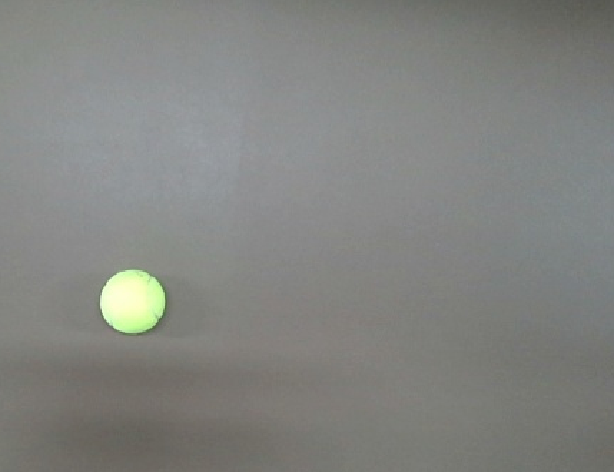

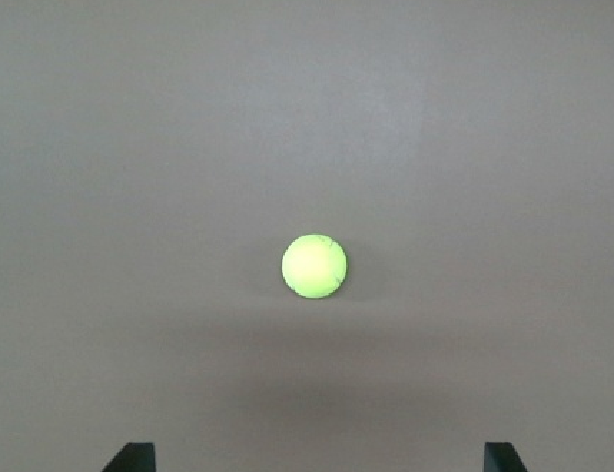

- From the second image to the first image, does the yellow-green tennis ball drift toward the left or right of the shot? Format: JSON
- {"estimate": "left"}
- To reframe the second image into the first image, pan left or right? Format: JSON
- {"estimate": "right"}
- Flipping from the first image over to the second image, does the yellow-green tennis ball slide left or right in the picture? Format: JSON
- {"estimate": "right"}
